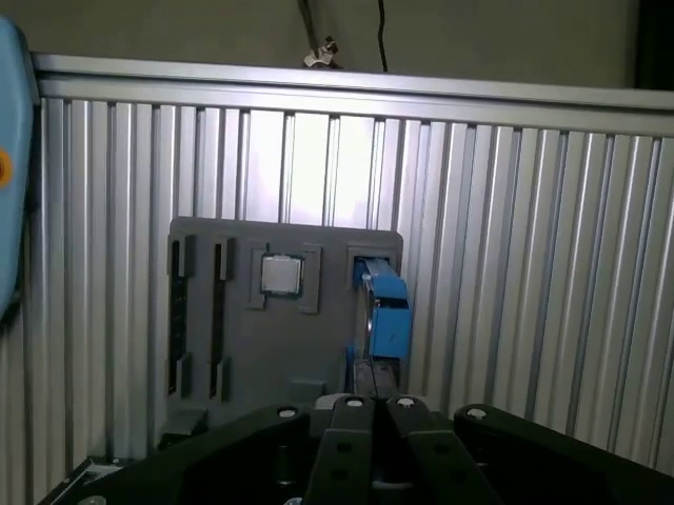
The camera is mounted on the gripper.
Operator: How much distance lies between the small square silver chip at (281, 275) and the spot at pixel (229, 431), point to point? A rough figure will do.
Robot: 260 millimetres
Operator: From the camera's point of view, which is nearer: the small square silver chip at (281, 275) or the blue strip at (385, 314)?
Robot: the blue strip
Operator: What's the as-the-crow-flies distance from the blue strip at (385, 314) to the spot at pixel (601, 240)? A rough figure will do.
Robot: 260 millimetres
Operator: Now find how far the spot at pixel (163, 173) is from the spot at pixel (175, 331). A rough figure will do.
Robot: 140 millimetres
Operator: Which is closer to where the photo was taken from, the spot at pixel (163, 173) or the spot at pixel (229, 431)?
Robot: the spot at pixel (229, 431)
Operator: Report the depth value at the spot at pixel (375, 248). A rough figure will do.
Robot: 357 millimetres
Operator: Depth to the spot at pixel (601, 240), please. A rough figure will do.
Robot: 365 millimetres
